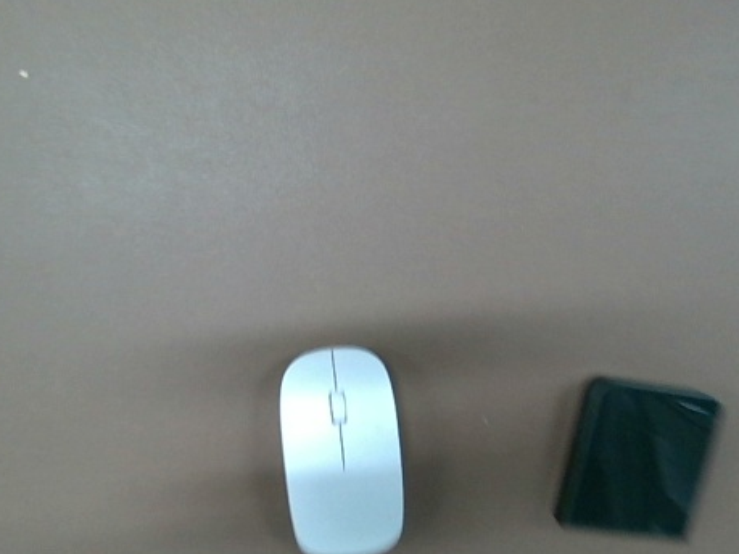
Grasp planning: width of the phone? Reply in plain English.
To fit around the phone, the fingers should spread 7.7 centimetres.
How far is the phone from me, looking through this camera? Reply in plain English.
Looking through the camera, the phone is about 33.6 centimetres away.
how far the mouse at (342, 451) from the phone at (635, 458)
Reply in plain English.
The Euclidean distance from the mouse to the phone measures 16.0 centimetres.
